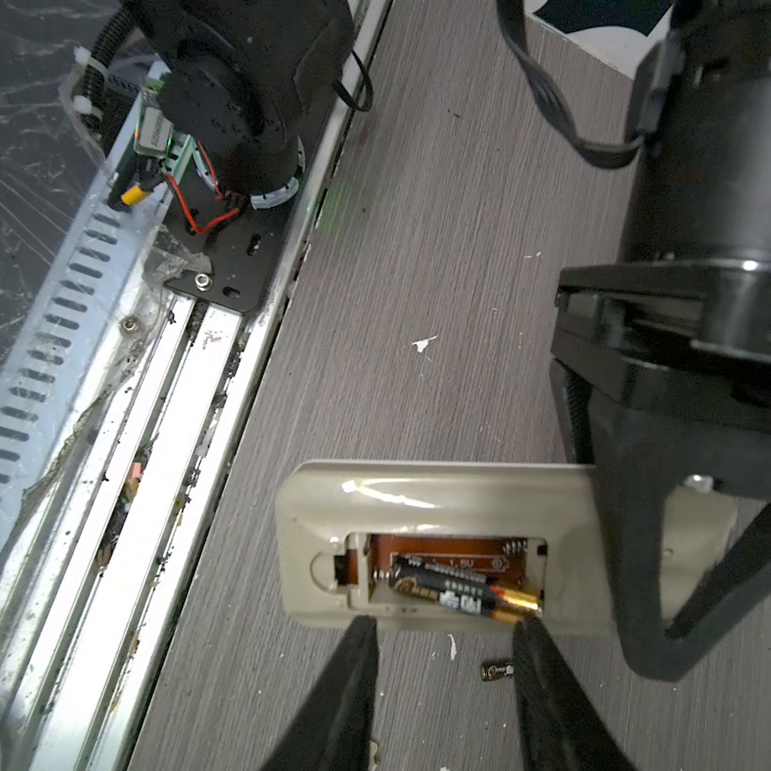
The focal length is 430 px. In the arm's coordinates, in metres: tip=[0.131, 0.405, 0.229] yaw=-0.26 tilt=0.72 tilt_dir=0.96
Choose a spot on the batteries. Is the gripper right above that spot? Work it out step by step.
Batteries: at (461, 592)
Where the gripper would land: (414, 604)
Gap right in the picture: about 0.012 m
Gap up in the picture: about 0.004 m
Picture right, in the arm's axes = (cos(yaw), sin(yaw)) = (cos(-0.26), sin(-0.26)) = (0.966, -0.257)
Picture up, in the arm's axes = (-sin(yaw), cos(yaw)) = (0.257, 0.966)
Move = gap right * picture right + gap up * picture up = 0.012 * (0.966, -0.257) + 0.004 * (0.257, 0.966) = (0.013, 0.001) m
New position = tip + move = (0.131, 0.405) + (0.013, 0.001) = (0.144, 0.406) m
Distance to move = sqrt(0.013^2 + 0.001^2) = 0.013 m
Lined up (within 0.02 m)? 0.013 < 0.02, so yes
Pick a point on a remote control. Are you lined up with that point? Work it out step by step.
Remote control: at (427, 496)
Where the gripper would land: (414, 604)
Gap right in the picture: about 0.002 m
Gap up in the picture: about 0.028 m
Picture right, in the arm's axes = (cos(yaw), sin(yaw)) = (cos(-0.26), sin(-0.26)) = (0.966, -0.257)
Picture up, in the arm's axes = (-sin(yaw), cos(yaw)) = (0.257, 0.966)
Move = gap right * picture right + gap up * picture up = 0.002 * (0.966, -0.257) + 0.028 * (0.257, 0.966) = (0.009, 0.027) m
New position = tip + move = (0.131, 0.405) + (0.009, 0.027) = (0.140, 0.432) m
Distance to move = sqrt(0.009^2 + 0.027^2) = 0.028 m
Lined up (within 0.02 m)? 0.028 >= 0.02, so no
